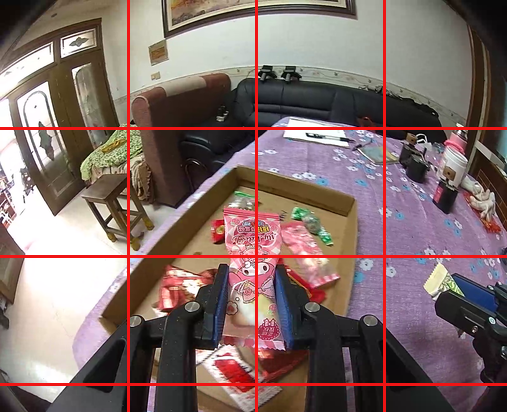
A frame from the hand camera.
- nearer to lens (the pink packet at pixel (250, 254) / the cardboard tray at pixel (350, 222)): The pink packet.
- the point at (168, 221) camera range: 282 millimetres.
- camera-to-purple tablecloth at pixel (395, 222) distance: 261 millimetres.
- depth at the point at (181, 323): 65 millimetres.
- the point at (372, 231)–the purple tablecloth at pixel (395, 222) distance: 61 millimetres.
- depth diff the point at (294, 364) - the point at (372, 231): -123 millimetres.
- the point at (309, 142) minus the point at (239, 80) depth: -1003 millimetres.
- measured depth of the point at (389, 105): 994 millimetres.
